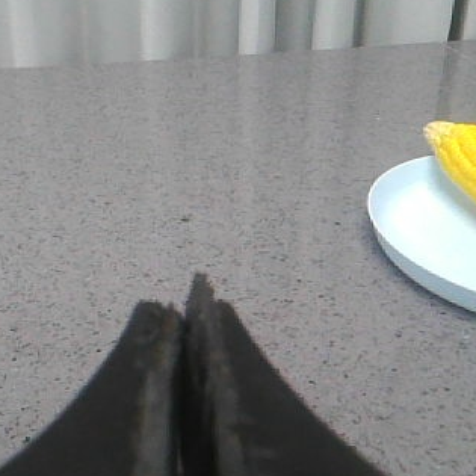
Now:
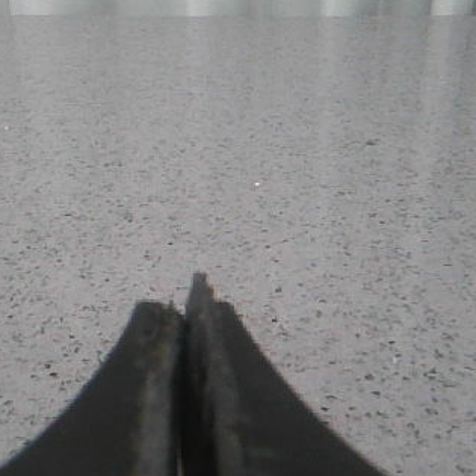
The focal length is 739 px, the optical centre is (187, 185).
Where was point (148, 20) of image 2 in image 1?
out of view
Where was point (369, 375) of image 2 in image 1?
hidden
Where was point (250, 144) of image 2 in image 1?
[80, 232]
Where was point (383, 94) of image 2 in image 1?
[195, 159]
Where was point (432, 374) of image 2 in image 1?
hidden
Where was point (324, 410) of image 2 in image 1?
out of view
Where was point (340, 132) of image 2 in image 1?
[159, 209]
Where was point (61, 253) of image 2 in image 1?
out of view
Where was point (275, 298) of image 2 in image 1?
hidden
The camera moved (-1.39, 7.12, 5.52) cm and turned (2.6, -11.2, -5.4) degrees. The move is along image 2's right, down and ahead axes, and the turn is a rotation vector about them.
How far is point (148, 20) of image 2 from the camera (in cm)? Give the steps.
In image 1: out of view, so can't triangulate
Depth ≈ 71.5 cm
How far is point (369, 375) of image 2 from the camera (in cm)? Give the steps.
In image 1: hidden, so can't triangulate
Depth ≈ 23.3 cm
